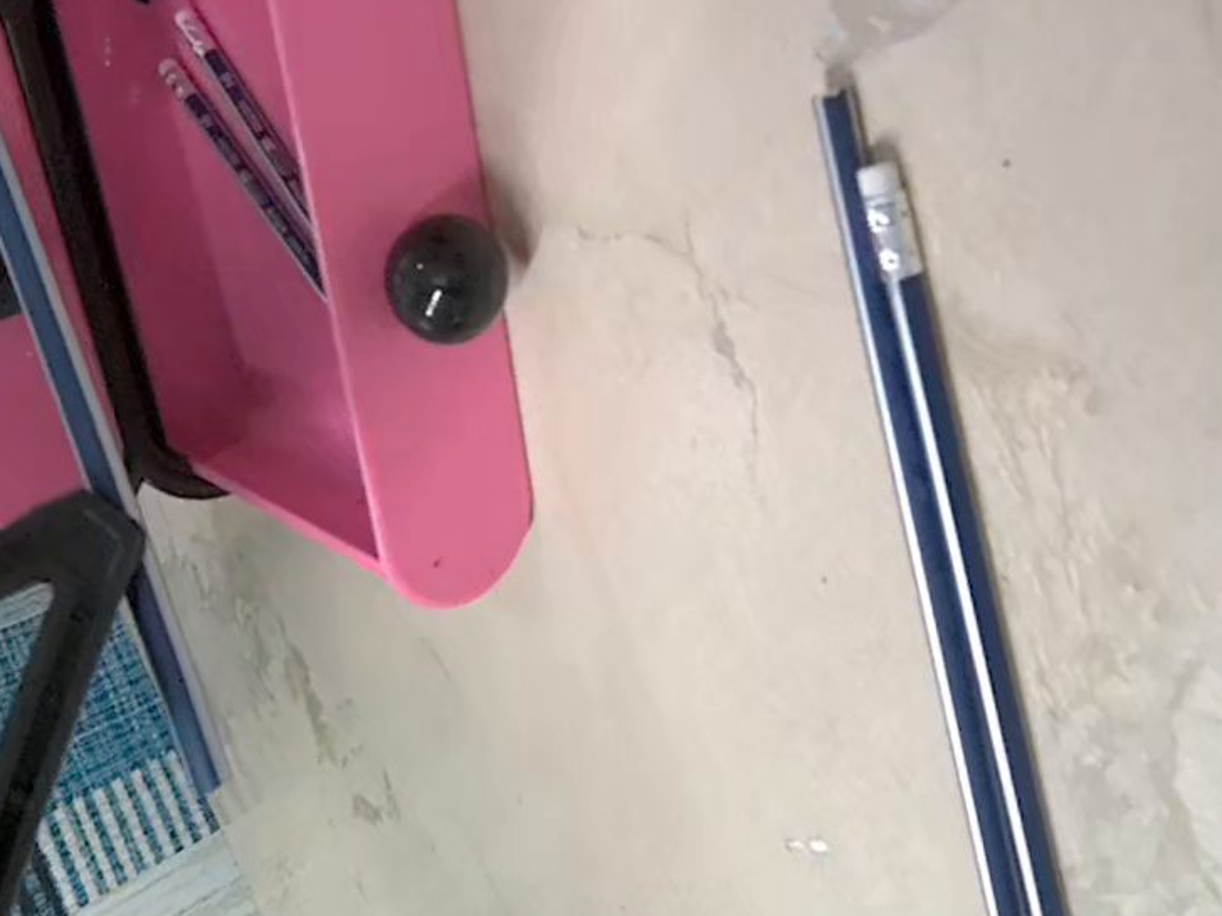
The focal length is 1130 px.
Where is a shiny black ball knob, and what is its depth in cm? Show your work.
Pixel: (449, 273)
Edge pixels: (434, 339), (458, 216)
Size in the image = √((458 - 434)² + (339 - 216)²) = 125 px
Real size ≈ 2.9 cm
Depth = focal length × real size / size in the image = 1130 × 2.9 / 125 = 26.2 cm
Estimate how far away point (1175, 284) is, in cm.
17.2
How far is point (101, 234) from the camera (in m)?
0.410
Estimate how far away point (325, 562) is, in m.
0.490
